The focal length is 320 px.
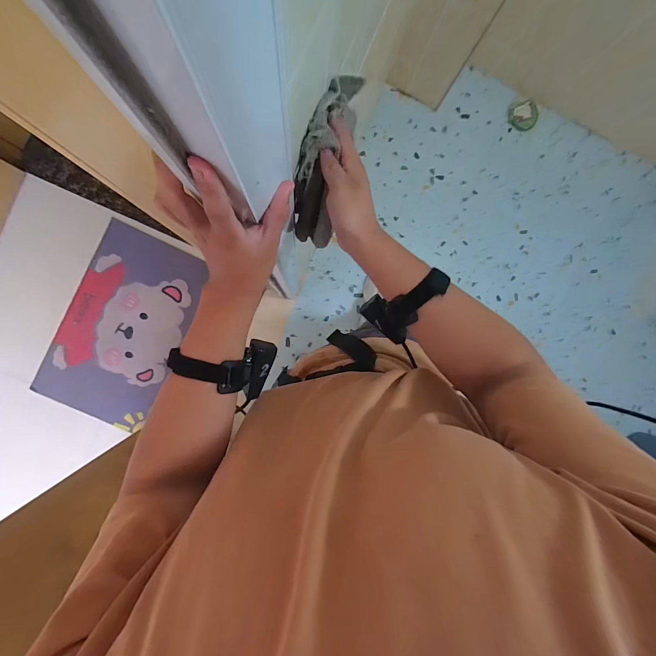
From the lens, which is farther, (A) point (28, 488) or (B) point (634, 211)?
(A) point (28, 488)

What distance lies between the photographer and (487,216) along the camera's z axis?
1411 millimetres

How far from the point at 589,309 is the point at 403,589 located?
172.6 centimetres

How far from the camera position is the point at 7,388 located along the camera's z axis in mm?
1419

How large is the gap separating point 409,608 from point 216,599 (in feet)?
0.351

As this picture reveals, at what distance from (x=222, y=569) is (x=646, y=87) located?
1.858m

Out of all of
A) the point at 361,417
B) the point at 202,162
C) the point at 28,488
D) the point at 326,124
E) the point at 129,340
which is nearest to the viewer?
the point at 202,162

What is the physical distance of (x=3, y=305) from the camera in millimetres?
1260

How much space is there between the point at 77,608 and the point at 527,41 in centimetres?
185.9

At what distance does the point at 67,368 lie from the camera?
1.236m

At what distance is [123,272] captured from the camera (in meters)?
1.298

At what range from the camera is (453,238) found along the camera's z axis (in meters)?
1.389

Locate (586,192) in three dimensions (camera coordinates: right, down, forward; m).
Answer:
(1.141, -0.597, 1.414)

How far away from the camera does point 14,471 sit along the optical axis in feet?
5.023

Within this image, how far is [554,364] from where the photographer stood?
1445 millimetres

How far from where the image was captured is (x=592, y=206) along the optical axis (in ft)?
4.715

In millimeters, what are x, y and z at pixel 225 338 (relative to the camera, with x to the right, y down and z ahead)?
(-106, 10, 330)

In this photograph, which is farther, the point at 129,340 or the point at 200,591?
the point at 129,340

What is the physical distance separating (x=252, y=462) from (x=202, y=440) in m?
0.067

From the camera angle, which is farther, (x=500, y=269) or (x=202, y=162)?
(x=500, y=269)

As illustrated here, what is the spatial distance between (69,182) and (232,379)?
4.726 ft

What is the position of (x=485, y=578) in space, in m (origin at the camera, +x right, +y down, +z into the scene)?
(0.075, 0.120, 0.154)

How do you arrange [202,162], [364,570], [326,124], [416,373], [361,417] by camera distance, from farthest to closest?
[416,373] > [326,124] > [361,417] > [202,162] > [364,570]
